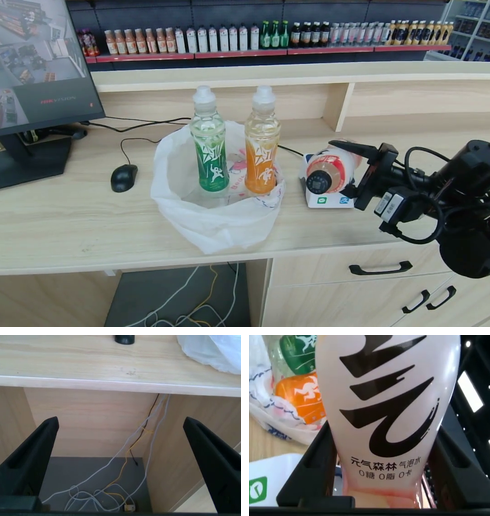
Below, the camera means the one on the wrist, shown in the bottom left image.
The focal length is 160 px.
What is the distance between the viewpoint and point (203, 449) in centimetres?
11.2

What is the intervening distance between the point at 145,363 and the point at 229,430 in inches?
13.54

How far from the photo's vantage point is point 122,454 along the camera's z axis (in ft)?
4.12

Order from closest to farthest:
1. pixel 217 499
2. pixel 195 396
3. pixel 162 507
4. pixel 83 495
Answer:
pixel 217 499
pixel 195 396
pixel 162 507
pixel 83 495

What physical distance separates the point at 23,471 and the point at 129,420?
3.099ft

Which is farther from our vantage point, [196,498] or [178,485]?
[178,485]

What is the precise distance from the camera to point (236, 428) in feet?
1.58

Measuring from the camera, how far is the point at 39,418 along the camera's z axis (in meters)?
0.95

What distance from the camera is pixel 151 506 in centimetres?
108.3

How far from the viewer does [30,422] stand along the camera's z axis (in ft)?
2.96

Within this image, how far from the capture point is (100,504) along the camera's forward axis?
1.04 metres

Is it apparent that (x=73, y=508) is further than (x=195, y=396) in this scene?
Yes

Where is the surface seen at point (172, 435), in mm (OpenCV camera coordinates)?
(255, 52, 830)

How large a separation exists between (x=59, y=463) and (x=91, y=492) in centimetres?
32.0

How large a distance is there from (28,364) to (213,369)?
36.5cm

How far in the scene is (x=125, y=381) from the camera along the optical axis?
27.6cm

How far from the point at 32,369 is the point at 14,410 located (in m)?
0.57

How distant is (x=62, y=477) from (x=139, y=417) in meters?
0.67

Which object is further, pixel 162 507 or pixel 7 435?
pixel 162 507

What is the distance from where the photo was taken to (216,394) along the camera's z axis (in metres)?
0.31

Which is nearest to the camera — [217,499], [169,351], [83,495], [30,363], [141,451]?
[217,499]

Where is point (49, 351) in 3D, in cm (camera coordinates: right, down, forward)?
(-14.5, -15.0, 32.8)

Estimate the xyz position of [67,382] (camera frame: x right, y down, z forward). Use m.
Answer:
(-0.085, -0.068, 0.261)
